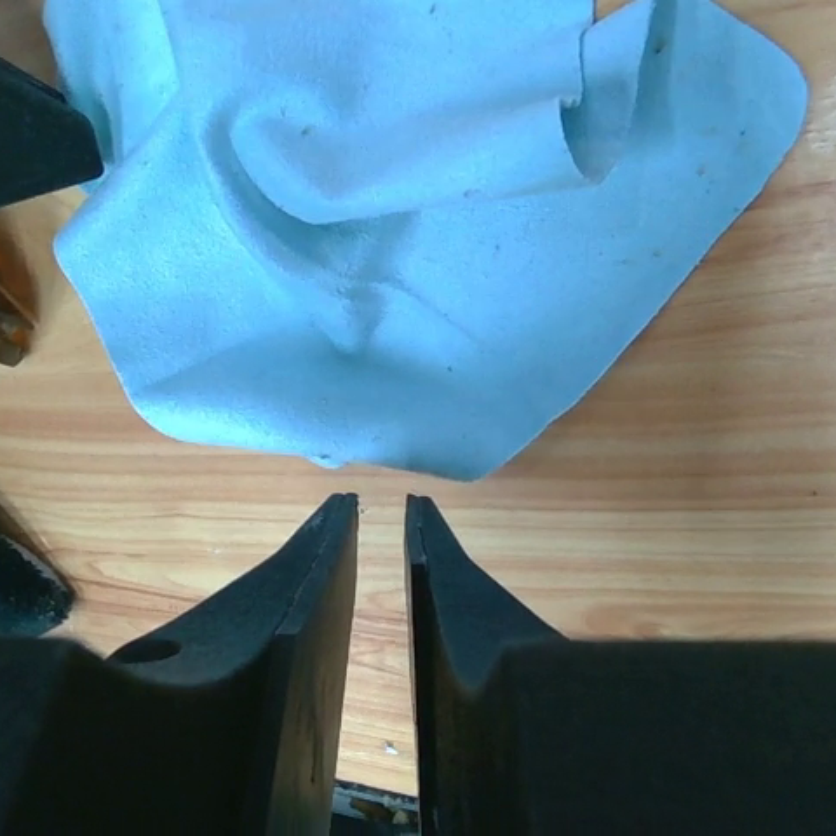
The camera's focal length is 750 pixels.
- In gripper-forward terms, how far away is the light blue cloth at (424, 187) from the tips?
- 26 millimetres
